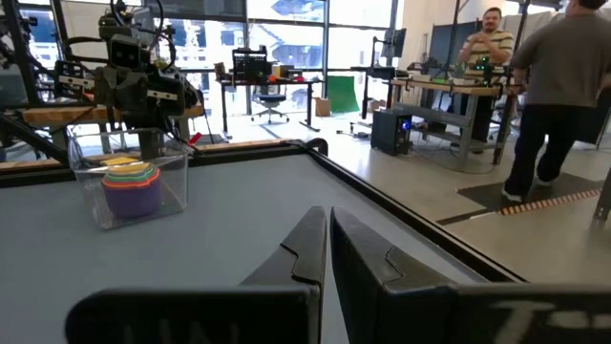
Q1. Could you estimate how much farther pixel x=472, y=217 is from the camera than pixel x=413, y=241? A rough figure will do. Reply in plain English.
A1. Depth difference is 6ft.

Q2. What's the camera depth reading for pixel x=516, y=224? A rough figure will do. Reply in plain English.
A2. That's 7ft.

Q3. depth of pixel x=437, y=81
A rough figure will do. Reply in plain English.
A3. Approximately 11ft.

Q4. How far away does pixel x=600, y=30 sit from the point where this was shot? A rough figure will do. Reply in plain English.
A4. 7ft from the camera.

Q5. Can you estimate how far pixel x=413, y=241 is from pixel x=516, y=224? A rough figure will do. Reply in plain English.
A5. Roughly 8ft.

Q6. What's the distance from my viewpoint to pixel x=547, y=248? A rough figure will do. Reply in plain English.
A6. Close to 6ft.

